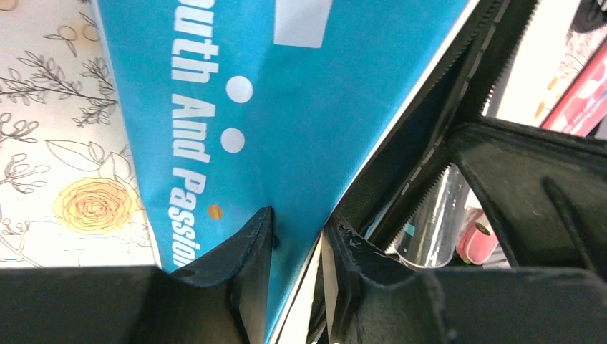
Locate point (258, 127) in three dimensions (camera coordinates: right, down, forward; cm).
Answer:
(-2.1, -2.1, 13.8)

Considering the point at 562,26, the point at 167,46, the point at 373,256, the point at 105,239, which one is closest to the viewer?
the point at 373,256

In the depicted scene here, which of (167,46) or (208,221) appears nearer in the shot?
(167,46)

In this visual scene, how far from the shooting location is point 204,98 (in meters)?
0.139

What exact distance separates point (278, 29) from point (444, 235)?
0.271 m

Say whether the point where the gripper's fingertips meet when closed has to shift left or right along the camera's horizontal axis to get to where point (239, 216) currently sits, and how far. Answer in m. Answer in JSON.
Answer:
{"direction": "left", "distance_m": 0.032}

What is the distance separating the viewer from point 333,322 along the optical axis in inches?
3.45

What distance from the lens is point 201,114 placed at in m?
0.143

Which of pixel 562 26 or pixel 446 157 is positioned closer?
pixel 446 157

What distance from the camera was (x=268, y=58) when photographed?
124 millimetres

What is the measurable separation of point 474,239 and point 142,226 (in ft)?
1.603

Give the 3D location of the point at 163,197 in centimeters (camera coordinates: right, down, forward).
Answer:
(-7.8, 1.2, 16.9)

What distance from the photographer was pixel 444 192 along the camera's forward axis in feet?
0.928

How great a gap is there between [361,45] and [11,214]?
7.32 inches

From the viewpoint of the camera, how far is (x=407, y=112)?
12.1cm

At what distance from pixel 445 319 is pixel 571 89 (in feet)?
1.987

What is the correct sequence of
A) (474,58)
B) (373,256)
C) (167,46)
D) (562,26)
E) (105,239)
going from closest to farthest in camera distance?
(373,256) → (474,58) → (167,46) → (105,239) → (562,26)

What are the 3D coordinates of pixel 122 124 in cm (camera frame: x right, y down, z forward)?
(-9.6, -2.7, 16.1)

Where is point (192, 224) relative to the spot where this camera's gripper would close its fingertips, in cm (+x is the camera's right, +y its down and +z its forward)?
(-6.1, 0.9, 2.2)

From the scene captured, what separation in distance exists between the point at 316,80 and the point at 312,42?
0.014 meters

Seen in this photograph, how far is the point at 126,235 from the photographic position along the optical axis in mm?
191

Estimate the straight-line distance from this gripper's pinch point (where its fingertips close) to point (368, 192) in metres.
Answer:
0.035

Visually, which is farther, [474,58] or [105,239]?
[105,239]

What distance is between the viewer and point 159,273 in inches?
1.38

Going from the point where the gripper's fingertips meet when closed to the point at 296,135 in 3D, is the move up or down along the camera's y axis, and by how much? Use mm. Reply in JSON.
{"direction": "up", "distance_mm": 36}

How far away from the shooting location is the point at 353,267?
2.99 inches

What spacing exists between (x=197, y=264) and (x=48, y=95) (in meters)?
0.124
